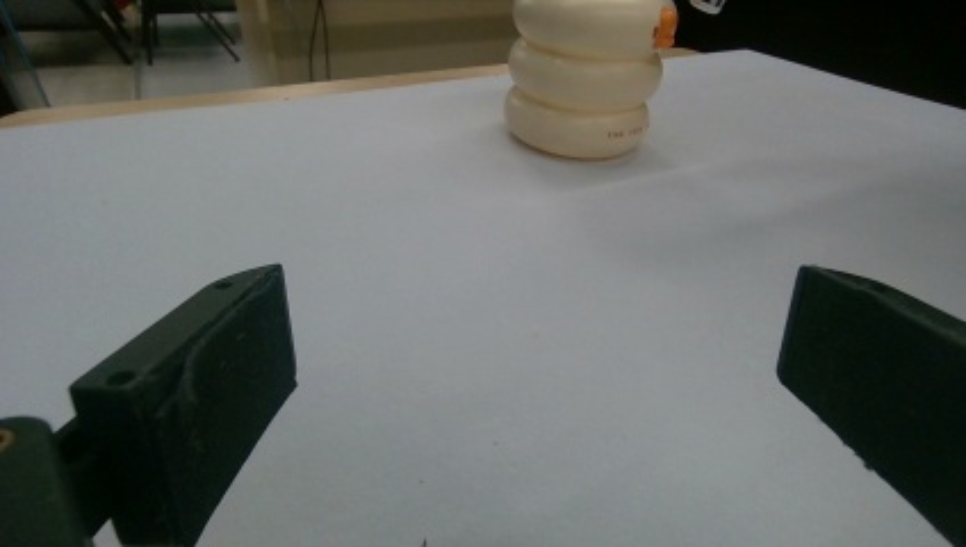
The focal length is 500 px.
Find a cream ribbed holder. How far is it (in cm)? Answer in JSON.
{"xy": [584, 60], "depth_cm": 29.9}
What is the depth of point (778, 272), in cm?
24.7
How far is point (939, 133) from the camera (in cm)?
43.2
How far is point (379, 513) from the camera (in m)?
0.139
